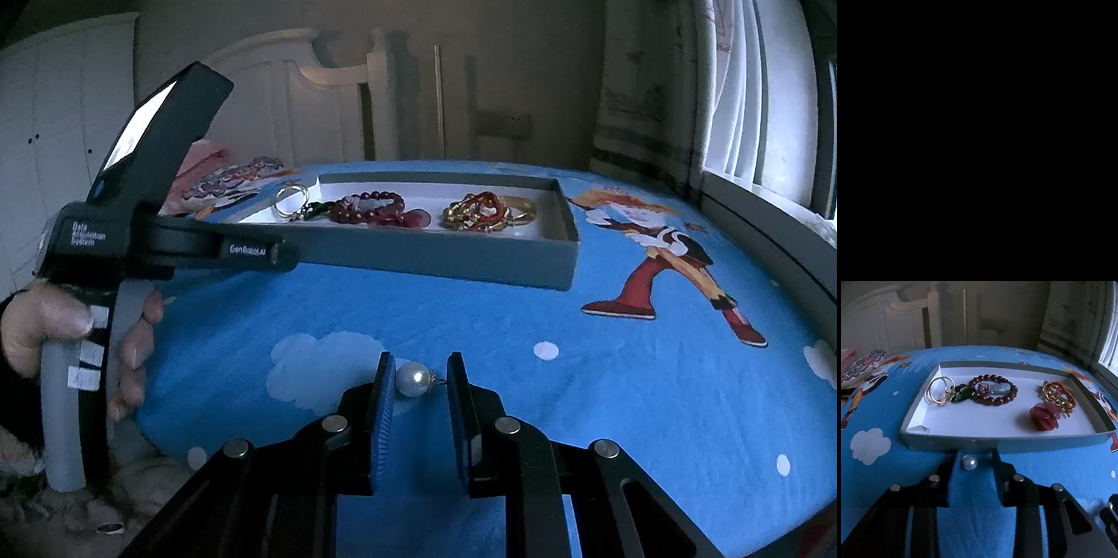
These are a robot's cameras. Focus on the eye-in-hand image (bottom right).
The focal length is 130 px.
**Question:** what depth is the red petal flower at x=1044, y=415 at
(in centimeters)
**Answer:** 14.6 cm

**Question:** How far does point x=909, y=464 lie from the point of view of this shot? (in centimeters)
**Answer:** 12.1 cm

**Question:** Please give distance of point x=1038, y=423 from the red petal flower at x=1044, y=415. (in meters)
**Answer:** 0.013 m

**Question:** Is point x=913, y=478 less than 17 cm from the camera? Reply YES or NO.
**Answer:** YES

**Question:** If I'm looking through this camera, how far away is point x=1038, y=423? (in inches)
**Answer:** 5.8 in

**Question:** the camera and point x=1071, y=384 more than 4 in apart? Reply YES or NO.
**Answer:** YES

